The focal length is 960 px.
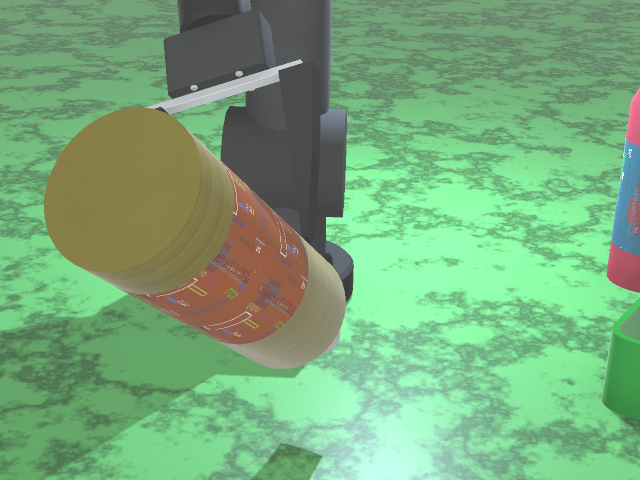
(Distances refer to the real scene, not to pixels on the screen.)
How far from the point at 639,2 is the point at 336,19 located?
0.914 meters

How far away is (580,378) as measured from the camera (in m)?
0.823

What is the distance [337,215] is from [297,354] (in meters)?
0.278

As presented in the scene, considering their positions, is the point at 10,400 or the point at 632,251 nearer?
the point at 10,400

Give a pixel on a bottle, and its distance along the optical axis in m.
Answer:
(191, 239), 0.470 m

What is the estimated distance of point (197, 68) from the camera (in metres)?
0.665

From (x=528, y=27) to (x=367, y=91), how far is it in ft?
2.516

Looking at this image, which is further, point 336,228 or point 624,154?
point 336,228

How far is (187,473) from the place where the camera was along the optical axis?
693 mm

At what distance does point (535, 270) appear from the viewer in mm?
1025

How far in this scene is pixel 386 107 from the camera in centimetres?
162.5

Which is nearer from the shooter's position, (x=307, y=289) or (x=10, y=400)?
(x=307, y=289)

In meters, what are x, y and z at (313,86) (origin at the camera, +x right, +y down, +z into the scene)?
(-0.004, -0.102, 0.639)

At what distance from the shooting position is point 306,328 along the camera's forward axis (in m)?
0.623

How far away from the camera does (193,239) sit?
0.471 metres

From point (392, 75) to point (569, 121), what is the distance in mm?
403

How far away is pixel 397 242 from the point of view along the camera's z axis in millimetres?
1090

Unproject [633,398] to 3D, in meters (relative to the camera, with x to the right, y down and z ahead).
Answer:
(0.247, 0.125, 0.761)
